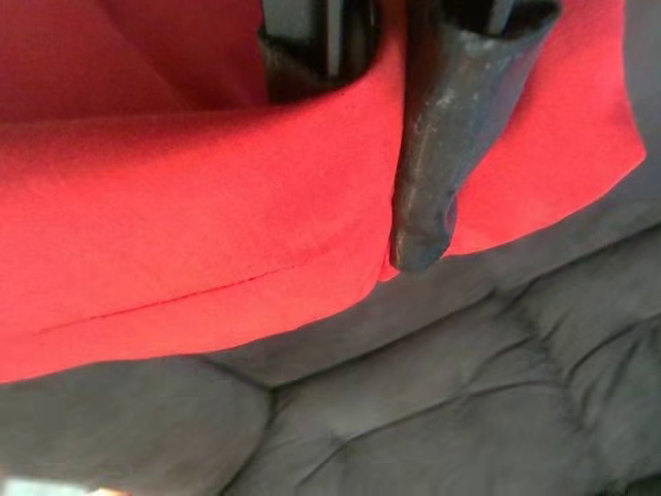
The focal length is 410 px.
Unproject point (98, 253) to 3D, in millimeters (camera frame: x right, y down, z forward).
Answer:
(-35, 0, 60)

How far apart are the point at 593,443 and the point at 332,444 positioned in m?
0.426

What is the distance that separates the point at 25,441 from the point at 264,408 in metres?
0.400

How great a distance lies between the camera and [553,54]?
0.069m

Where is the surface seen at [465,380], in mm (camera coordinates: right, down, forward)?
(223, 217, 686)

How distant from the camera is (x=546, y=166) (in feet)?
0.279

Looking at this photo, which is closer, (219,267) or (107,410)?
(219,267)

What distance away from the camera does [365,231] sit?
0.069 metres

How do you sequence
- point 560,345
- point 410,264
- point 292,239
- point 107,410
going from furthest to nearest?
point 560,345 → point 107,410 → point 410,264 → point 292,239

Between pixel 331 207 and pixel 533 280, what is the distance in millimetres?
732

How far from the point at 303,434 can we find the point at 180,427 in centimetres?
24.4

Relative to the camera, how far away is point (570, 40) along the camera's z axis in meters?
0.068

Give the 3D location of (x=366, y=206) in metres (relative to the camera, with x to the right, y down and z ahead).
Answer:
(0.005, -0.007, 0.064)

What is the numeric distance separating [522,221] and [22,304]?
0.103 m

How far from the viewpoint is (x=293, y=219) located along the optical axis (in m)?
0.060

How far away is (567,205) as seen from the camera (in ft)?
0.316

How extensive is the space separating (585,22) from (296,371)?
74.7cm

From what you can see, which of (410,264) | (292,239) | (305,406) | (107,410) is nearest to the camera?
(292,239)

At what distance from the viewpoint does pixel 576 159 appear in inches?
3.36

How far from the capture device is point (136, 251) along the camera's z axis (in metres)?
0.060

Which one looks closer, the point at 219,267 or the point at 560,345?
the point at 219,267

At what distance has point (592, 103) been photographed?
0.250 feet

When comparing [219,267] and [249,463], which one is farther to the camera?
[249,463]
